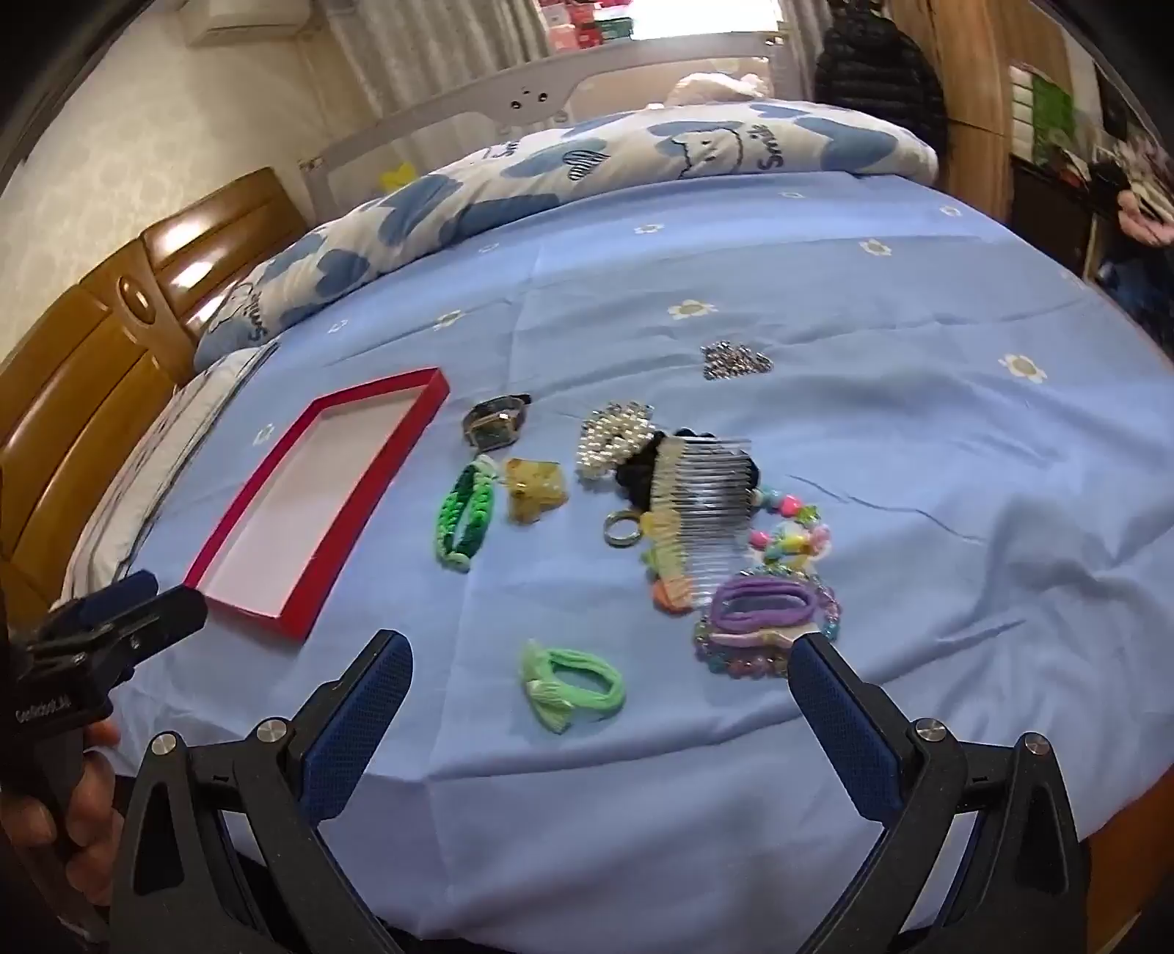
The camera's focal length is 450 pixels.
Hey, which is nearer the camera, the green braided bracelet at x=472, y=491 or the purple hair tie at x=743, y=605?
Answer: the purple hair tie
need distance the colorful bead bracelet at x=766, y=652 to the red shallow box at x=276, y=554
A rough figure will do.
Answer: approximately 39 centimeters
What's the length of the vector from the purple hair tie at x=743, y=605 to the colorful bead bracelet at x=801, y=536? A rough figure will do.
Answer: approximately 5 centimeters
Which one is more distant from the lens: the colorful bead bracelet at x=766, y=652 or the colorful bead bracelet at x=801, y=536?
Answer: the colorful bead bracelet at x=801, y=536
